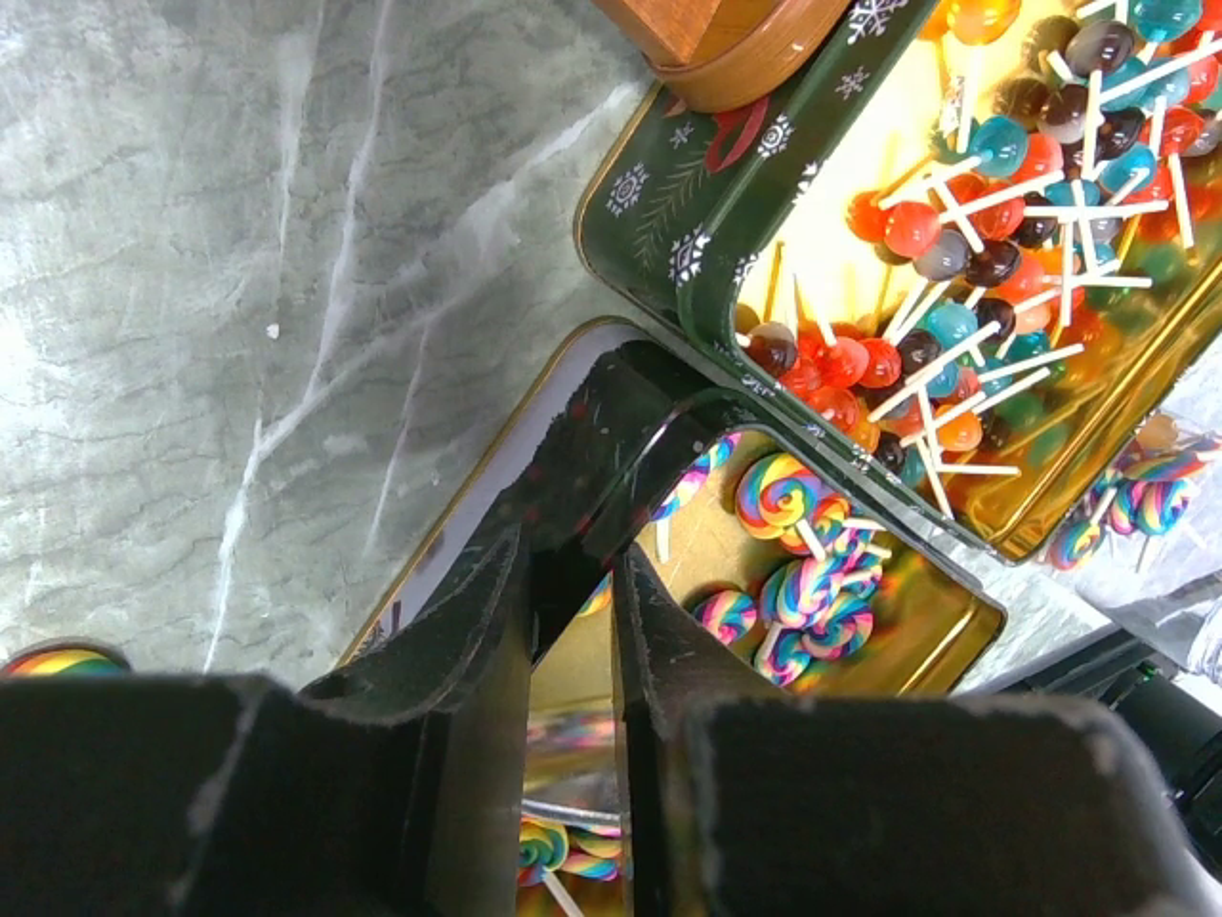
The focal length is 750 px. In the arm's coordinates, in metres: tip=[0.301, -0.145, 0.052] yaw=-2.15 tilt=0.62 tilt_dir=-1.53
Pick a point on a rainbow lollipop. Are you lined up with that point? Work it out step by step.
Rainbow lollipop: pixel (728, 612)
Where the gripper would land if lowered straight down: (568, 540)
Gap right in the picture ~ 0.072 m
Gap up in the picture ~ -0.075 m
Picture right, in the arm's axes = (cos(yaw), sin(yaw)) = (cos(-2.15), sin(-2.15)) = (-0.547, -0.837)
Picture up, in the arm's axes = (-sin(yaw), cos(yaw)) = (0.837, -0.547)
Move = gap right * picture right + gap up * picture up = 0.072 * (-0.547, -0.837) + (-0.075) * (0.837, -0.547) = (-0.102, -0.019) m
Goal = tip + move = (0.301, -0.145) + (-0.102, -0.019) = (0.199, -0.164) m
Length of the move = sqrt((-0.102)**2 + (-0.019)**2) = 0.104 m
Lined up (within 0.02 m)? 0.104 >= 0.02, so no
